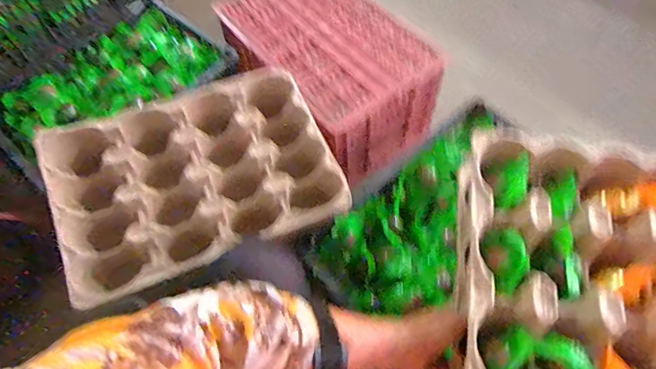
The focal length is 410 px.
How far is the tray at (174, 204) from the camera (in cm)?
61.7
